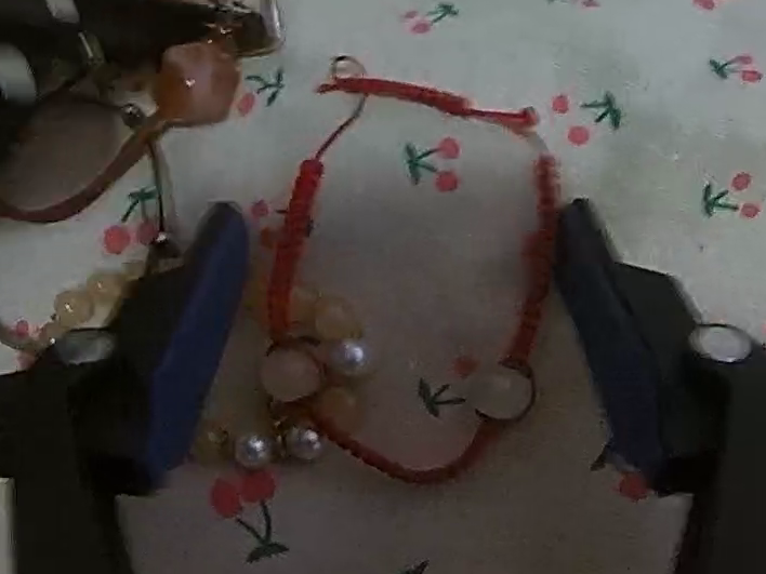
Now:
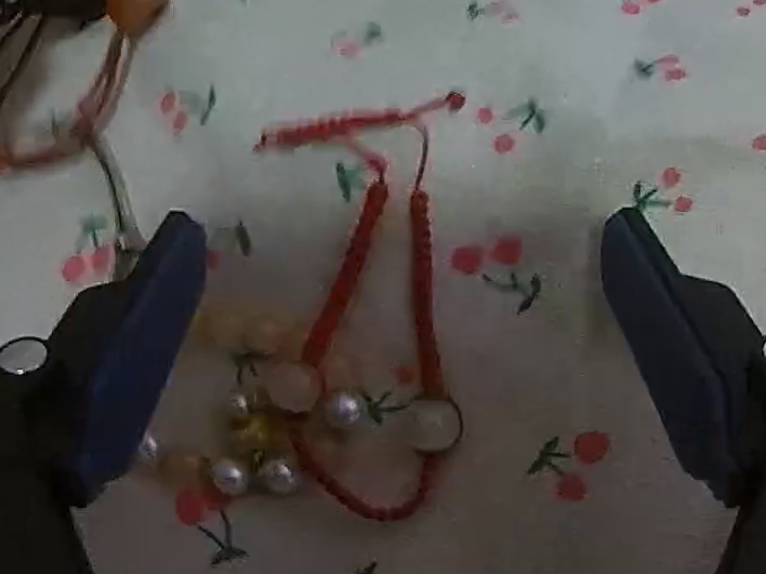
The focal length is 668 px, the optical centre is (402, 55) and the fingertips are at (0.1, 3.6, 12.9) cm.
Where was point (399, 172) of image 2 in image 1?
[470, 158]
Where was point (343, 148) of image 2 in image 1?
[412, 130]
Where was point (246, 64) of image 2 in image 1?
[310, 37]
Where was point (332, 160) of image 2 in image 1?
[400, 141]
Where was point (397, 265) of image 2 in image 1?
[464, 253]
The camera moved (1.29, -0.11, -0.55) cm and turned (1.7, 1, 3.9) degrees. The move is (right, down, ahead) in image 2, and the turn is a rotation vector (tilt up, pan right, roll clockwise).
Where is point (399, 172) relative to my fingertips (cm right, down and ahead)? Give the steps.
Match in image 1: (470, 158)
Lens distortion: small
Without the rotation = (470, 158) rotated by (-1.7, -1, -3.9) degrees = (466, 174)
Disparity in x = 466 - 399 = 67 px
Pixels from centre = 466 - 402 = 64 px
Depth = (focal length · move right - pixels from centre · move ahead) / disparity = (668 · 1.29 - 64 · (-0.55)) / 67 = (861.72 - (-35.2)) / 67 = 896.92 / 67 = 13.4 cm
Right of the camera = (x - centre x) · depth / focal length = (399 - 402) · 13.4 / 668 = -0.1 cm
Down from the camera = (y - centre y) · depth / focal length = (172 - 55) · 13.4 / 668 = 2.3 cm
Offset = (right, down, depth) - fingertips = (-0.1, 2.3, 13.4) - (0.1, 3.6, 12.9) = (-0.2, -1.3, 0.5) cm
Is that point where the fingertips would close? maybe
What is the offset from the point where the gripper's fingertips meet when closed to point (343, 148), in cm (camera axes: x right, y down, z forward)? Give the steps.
Match in image 1: (412, 130)
Lens distortion: small
Without the rotation = (412, 130) rotated by (-1.7, -1, -3.9) degrees = (406, 150)
Disparity in x = 406 - 343 = 63 px
Pixels from centre = 406 - 402 = 4 px
Depth = (focal length · move right - pixels from centre · move ahead) / disparity = (668 · 1.29 - 4 · (-0.55)) / 63 = (861.72 - (-2.2)) / 63 = 863.92 / 63 = 13.7 cm
Right of the camera = (x - centre x) · depth / focal length = (343 - 402) · 13.7 / 668 = -1.2 cm
Down from the camera = (y - centre y) · depth / focal length = (148 - 55) · 13.7 / 668 = 1.9 cm
Offset = (right, down, depth) - fingertips = (-1.2, 1.9, 13.7) - (0.1, 3.6, 12.9) = (-1.3, -1.7, 0.8) cm
Is that point where the fingertips would close? maybe
